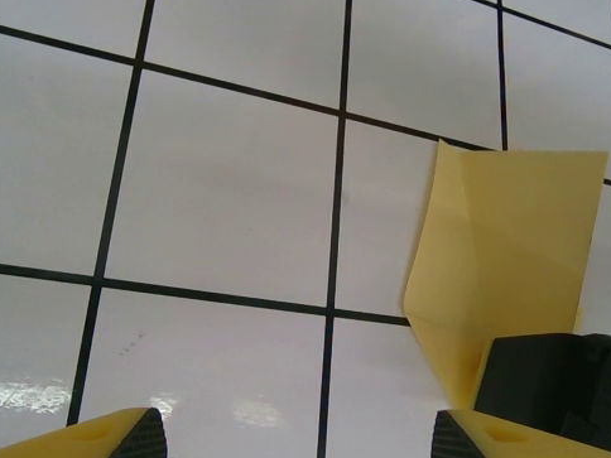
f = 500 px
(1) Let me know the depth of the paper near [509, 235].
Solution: about 27.0 cm
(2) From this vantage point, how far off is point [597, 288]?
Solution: about 28.3 cm
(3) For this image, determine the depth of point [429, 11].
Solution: about 29.4 cm
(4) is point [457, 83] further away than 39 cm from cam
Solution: nope
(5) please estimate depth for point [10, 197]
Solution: about 19.2 cm
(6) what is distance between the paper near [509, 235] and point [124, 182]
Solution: about 19.7 cm
